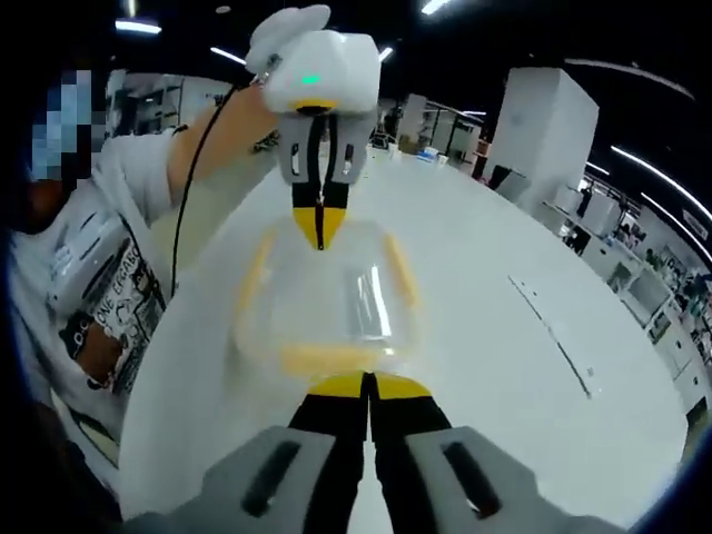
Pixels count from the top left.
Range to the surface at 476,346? 10.1 inches
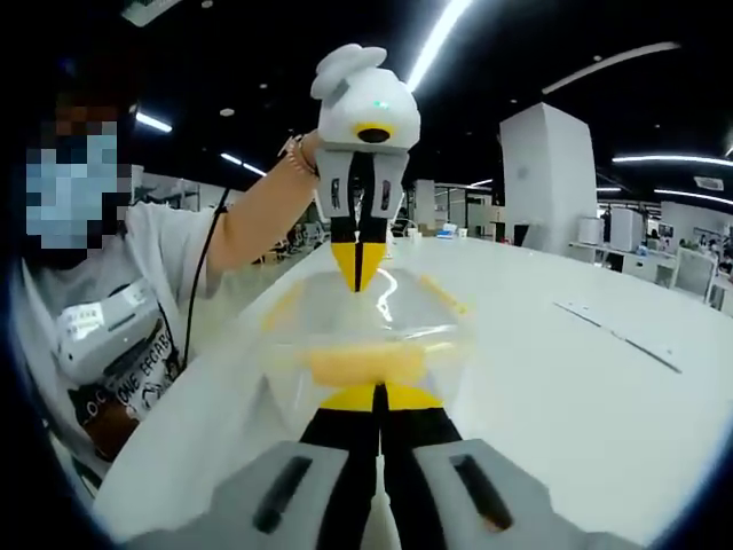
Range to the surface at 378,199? 7.8 inches
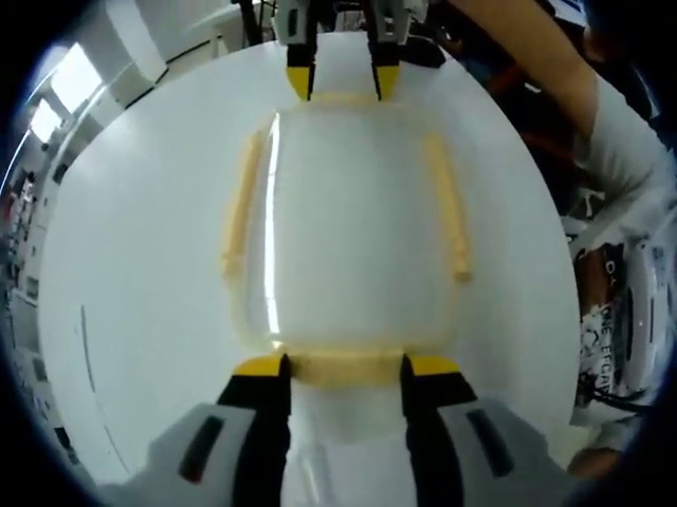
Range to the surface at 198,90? 8.1 inches
